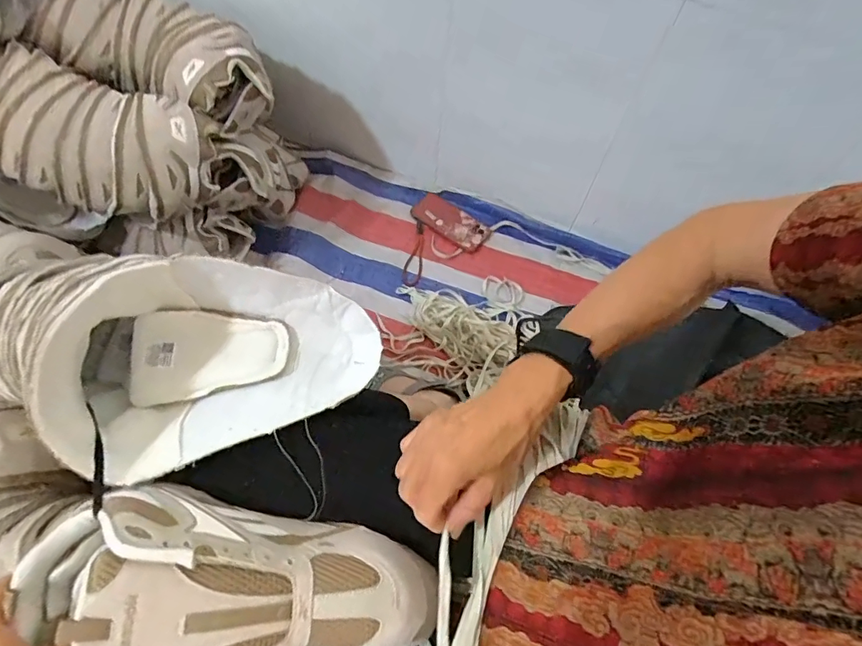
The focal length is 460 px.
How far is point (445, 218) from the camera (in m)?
0.936
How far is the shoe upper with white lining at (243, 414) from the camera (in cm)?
37.4
